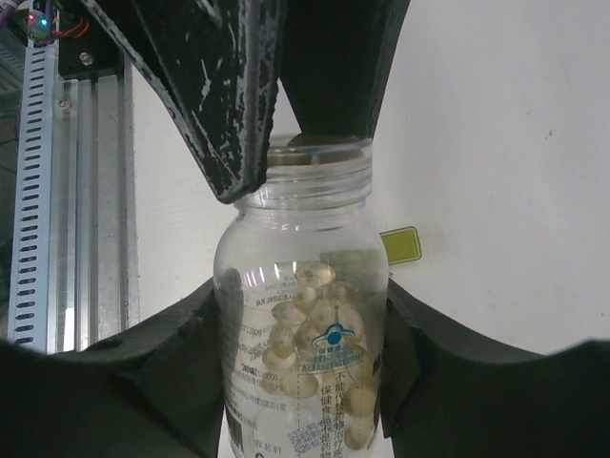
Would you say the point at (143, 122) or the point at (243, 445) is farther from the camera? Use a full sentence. From the camera's viewpoint, the farther of the point at (143, 122) and the point at (243, 445) is the point at (143, 122).
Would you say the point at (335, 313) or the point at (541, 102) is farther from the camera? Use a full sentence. From the camera's viewpoint, the farther of the point at (335, 313) and the point at (541, 102) is the point at (541, 102).
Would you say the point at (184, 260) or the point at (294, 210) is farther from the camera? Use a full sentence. From the camera's viewpoint, the farther of the point at (184, 260) and the point at (294, 210) is the point at (184, 260).
